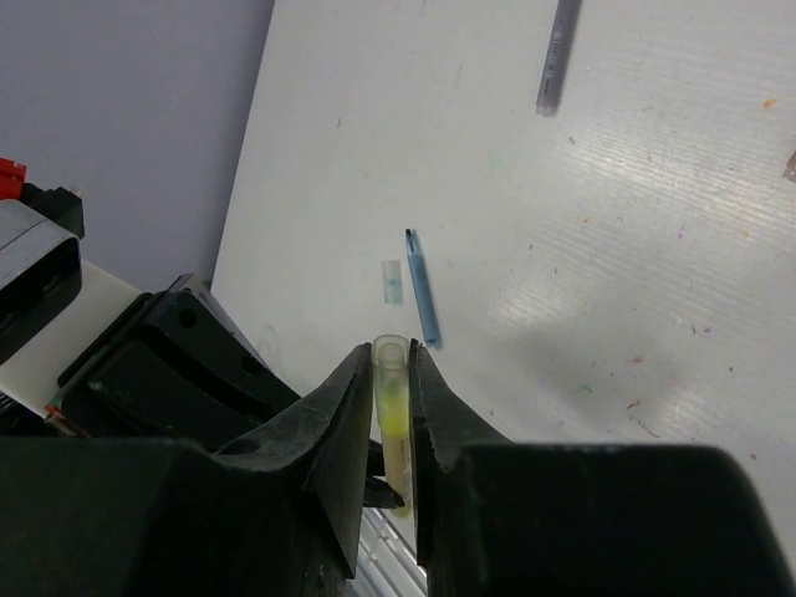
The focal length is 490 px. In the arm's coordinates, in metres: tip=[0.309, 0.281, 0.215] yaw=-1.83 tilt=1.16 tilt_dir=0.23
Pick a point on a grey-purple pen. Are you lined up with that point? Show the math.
Grey-purple pen: at (565, 21)
Spot straight below the gripper: (655, 343)
Offset right in the image ~ -0.046 m
Offset up in the image ~ 0.213 m
Image right, in the arm's axes = (cos(yaw), sin(yaw)) = (cos(-1.83), sin(-1.83)) = (-0.256, -0.967)
Image up, in the arm's axes = (-sin(yaw), cos(yaw)) = (0.967, -0.256)
Move = offset right * image right + offset up * image up = -0.046 * (-0.256, -0.967) + 0.213 * (0.967, -0.256) = (0.218, -0.010) m
New position = tip + move = (0.309, 0.281) + (0.218, -0.010) = (0.527, 0.271) m
Distance to move = sqrt(0.218**2 + (-0.010)**2) = 0.218 m
Lined up (within 0.02 m)? 0.218 >= 0.02, so no
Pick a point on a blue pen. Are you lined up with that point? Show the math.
Blue pen: at (416, 260)
Spot straight below the gripper: (655, 343)
Offset right in the image ~ -0.193 m
Offset up in the image ~ 0.067 m
Image right, in the arm's axes = (cos(yaw), sin(yaw)) = (cos(-1.83), sin(-1.83)) = (-0.256, -0.967)
Image up, in the arm's axes = (-sin(yaw), cos(yaw)) = (0.967, -0.256)
Move = offset right * image right + offset up * image up = -0.193 * (-0.256, -0.967) + 0.067 * (0.967, -0.256) = (0.114, 0.169) m
New position = tip + move = (0.309, 0.281) + (0.114, 0.169) = (0.423, 0.450) m
Distance to move = sqrt(0.114**2 + 0.169**2) = 0.204 m
Lined up (within 0.02 m)? 0.204 >= 0.02, so no
